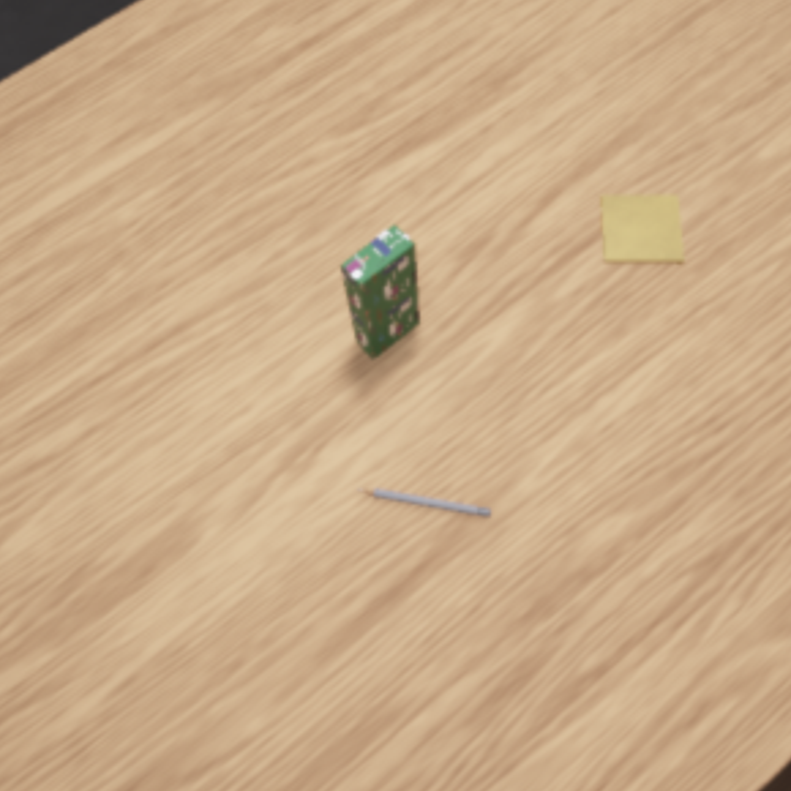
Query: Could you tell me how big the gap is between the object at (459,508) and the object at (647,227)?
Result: Approx. 27.2 cm
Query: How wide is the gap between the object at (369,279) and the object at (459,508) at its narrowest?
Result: Approx. 12.6 cm
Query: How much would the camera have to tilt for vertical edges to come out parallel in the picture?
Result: Approx. 66°
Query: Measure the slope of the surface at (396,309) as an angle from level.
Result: Approx. 90°
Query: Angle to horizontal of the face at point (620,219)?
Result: Approx. 0°
